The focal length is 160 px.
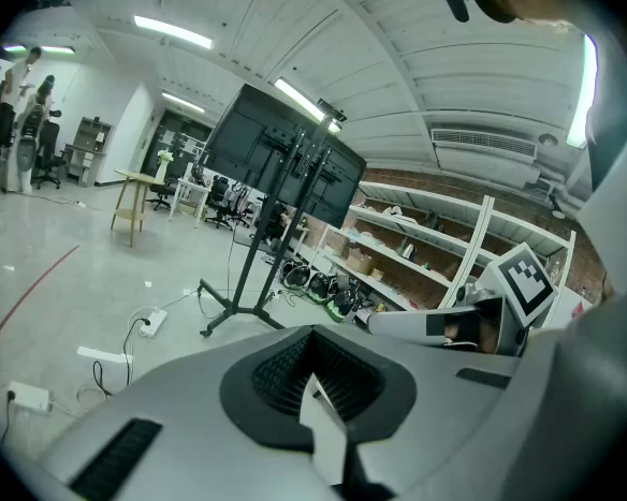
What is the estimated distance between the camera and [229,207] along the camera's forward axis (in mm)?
3315

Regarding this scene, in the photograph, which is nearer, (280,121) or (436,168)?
(280,121)

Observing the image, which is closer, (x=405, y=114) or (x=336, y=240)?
(x=405, y=114)

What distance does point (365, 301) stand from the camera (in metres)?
2.35

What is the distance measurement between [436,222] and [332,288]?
5.095 feet

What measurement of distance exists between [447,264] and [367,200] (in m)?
1.79

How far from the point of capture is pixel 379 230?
2.74m

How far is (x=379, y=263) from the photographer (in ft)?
8.64

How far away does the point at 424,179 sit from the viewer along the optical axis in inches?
90.83

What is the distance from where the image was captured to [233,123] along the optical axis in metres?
0.86

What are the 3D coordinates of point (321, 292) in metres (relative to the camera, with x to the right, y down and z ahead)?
(0.105, 0.543, 2.069)

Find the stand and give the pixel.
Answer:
[254,254]

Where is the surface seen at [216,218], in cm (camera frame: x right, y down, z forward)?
(-233.8, -77.8, 352.5)

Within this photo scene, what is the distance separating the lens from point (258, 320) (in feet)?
4.30

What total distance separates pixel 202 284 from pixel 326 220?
1213 mm

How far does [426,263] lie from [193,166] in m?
3.85

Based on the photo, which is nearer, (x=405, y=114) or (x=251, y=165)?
(x=251, y=165)

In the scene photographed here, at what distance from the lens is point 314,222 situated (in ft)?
13.43
